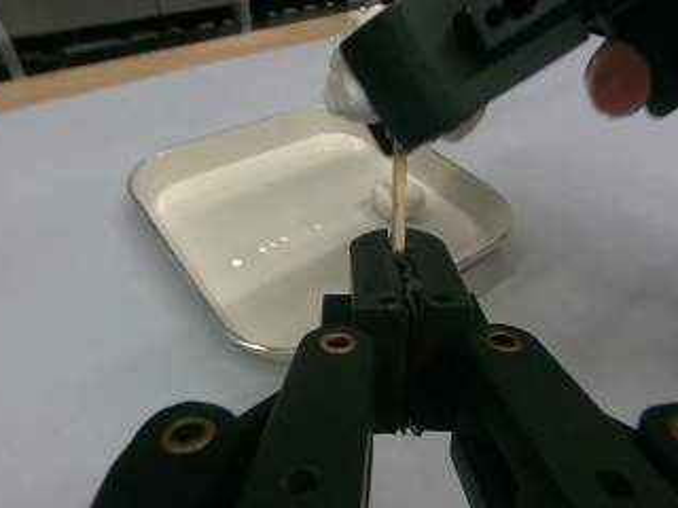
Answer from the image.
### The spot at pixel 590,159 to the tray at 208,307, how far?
10.1 inches

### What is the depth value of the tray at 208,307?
6.8 inches

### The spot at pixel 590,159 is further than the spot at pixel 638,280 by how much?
3.0 inches

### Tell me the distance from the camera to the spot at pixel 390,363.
3.1 inches

